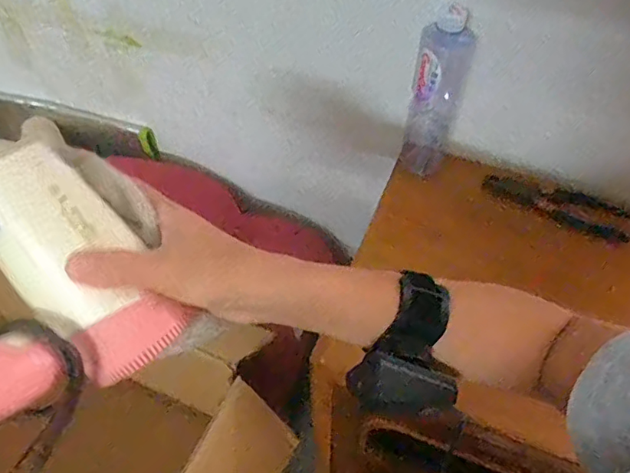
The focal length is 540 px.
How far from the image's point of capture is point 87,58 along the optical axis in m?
0.910

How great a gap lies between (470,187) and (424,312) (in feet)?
1.563

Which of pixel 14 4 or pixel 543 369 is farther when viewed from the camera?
pixel 14 4

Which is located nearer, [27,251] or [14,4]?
[27,251]

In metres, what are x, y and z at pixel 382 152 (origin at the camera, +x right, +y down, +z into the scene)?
(0.106, -0.133, 0.842)

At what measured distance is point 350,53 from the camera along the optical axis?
72.6cm

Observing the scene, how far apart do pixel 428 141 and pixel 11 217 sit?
1.952 feet

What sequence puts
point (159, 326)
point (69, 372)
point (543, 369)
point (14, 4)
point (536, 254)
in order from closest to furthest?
point (69, 372), point (159, 326), point (543, 369), point (536, 254), point (14, 4)

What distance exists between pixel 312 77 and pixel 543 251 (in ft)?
1.386

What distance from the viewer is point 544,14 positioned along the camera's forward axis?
1.764 feet

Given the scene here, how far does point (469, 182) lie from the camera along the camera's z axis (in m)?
0.782

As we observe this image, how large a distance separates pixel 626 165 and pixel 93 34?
34.56 inches

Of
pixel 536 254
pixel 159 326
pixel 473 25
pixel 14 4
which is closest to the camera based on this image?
pixel 159 326

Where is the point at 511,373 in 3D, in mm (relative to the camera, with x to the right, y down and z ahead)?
(144, 100, 388)

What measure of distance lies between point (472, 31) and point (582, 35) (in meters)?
0.177

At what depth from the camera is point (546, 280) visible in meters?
0.771

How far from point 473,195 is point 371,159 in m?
0.176

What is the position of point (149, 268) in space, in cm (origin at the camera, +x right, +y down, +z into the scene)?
(-8.9, 1.7, 29.6)

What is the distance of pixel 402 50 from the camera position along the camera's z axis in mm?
658

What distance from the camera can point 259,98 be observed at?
878 millimetres

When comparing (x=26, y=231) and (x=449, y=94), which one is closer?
(x=26, y=231)

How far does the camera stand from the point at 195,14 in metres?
0.792

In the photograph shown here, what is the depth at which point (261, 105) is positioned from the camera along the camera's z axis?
88.8 centimetres
